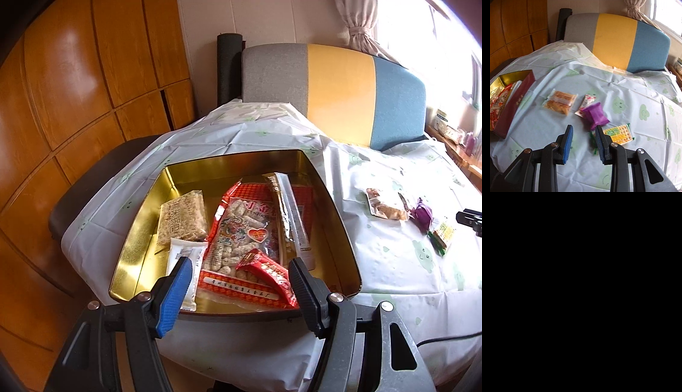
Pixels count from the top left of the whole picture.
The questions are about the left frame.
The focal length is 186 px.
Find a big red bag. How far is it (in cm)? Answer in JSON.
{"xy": [241, 229], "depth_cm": 24.7}
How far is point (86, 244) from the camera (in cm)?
28.7
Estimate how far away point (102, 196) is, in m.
0.40
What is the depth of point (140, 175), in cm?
43.9
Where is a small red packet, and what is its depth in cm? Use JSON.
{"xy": [268, 273], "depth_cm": 18.7}
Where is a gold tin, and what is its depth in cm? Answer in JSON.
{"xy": [142, 241], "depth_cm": 25.4}
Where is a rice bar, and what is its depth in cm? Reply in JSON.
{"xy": [182, 218], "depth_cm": 26.4}
